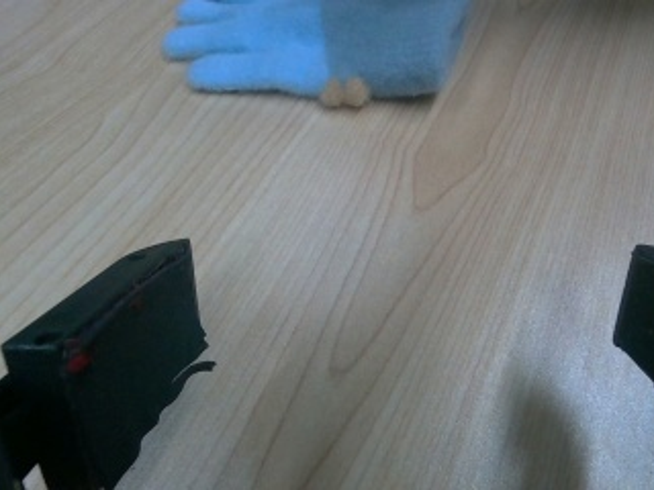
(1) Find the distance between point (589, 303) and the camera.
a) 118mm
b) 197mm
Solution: a) 118mm
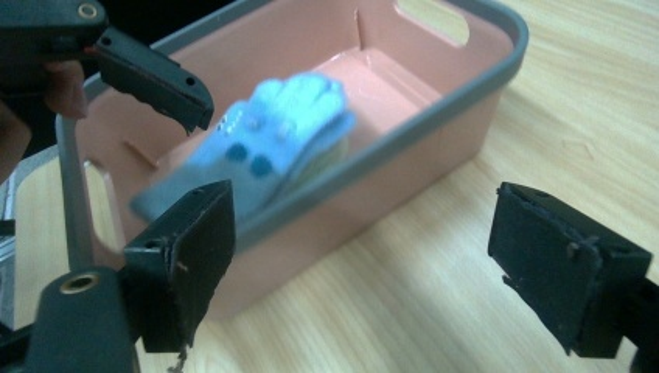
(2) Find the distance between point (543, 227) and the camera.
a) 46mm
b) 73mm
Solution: b) 73mm
